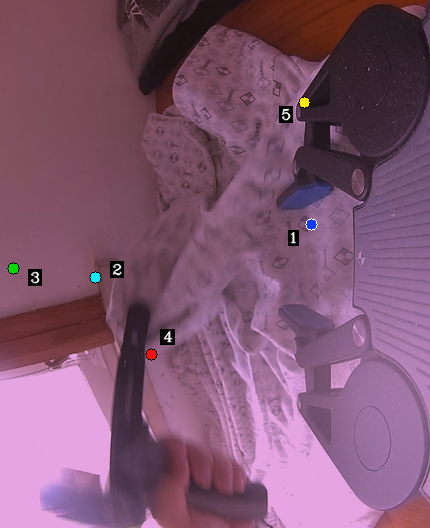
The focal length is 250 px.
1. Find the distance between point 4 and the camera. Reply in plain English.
Relative to the camera, point 4 sits at a depth of 0.358 metres.
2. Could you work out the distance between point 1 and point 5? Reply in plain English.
The distance of point 1 from point 5 is about 0.084 metres.
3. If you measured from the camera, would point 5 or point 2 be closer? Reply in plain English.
Between point 5 and point 2, the one more in the foreground is point 5.
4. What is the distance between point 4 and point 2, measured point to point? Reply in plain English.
The estimated distance from point 2 to point 4 is 0.137 metres.
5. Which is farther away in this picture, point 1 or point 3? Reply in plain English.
Of point 1 and point 3, the one with the larger depth is point 3.
